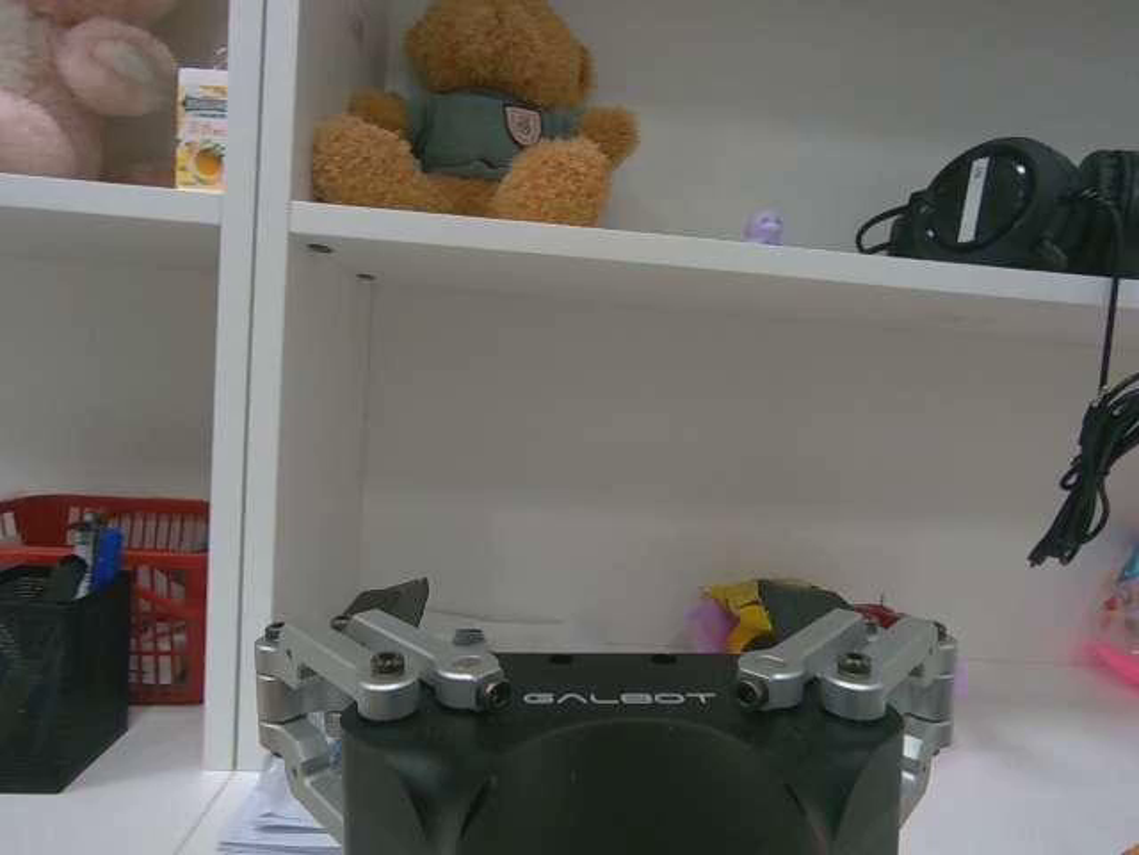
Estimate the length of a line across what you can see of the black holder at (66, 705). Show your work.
Real size ≈ 13.4 cm
Endpoints: (66, 556), (66, 788)
Size in pixels = 788 - 556 = 232 px
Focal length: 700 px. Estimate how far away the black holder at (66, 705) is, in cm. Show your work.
Depth = focal length × real size / size in pixels = 700 × 13.4 / 232 = 40.4 cm
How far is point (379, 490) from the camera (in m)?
0.649
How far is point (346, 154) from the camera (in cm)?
42.3
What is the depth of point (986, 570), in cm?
69.6
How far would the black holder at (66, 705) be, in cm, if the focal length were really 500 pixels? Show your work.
Depth = focal length × real size / size in pixels = 500 × 13.4 / 232 = 28.9 cm
